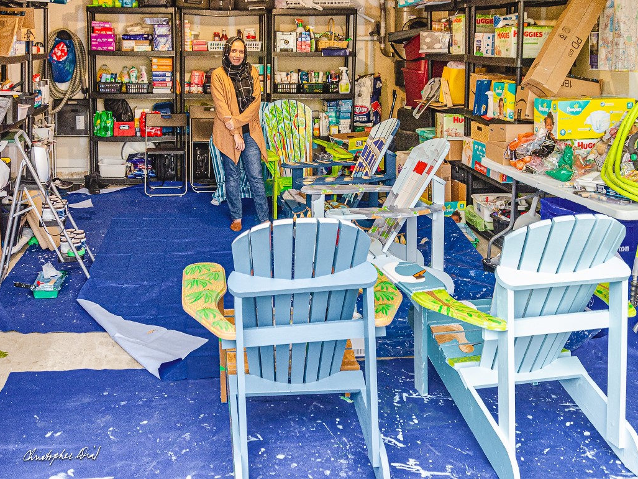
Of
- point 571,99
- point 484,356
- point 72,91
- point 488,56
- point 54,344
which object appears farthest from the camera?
point 72,91

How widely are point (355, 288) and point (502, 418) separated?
701mm

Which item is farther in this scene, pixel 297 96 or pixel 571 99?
pixel 297 96

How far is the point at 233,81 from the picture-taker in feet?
19.3

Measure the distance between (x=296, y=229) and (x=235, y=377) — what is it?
0.63 meters

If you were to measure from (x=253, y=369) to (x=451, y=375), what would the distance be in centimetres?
80

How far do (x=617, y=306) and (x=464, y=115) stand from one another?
11.5ft

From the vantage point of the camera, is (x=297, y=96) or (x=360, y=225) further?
(x=297, y=96)

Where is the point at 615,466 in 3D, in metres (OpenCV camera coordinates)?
(1.07, 0.82, 2.64)

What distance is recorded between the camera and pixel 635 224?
3.89 metres

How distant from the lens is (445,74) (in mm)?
6177

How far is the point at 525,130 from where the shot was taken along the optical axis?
4771 mm

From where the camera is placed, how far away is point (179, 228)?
6026 mm

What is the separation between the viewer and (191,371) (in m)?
3.39

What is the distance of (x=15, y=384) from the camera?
128 inches

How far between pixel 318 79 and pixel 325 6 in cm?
76

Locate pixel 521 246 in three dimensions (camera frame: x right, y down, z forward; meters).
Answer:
(0.68, 0.02, 2.45)

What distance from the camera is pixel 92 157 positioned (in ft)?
25.4

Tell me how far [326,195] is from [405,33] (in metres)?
1.96

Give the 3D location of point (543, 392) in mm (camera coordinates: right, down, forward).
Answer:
(970, 662, 3177)

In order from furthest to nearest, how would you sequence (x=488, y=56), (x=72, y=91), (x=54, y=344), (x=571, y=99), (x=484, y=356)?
(x=72, y=91)
(x=488, y=56)
(x=571, y=99)
(x=54, y=344)
(x=484, y=356)

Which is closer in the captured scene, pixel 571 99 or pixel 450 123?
pixel 571 99

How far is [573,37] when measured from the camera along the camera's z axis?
4670mm
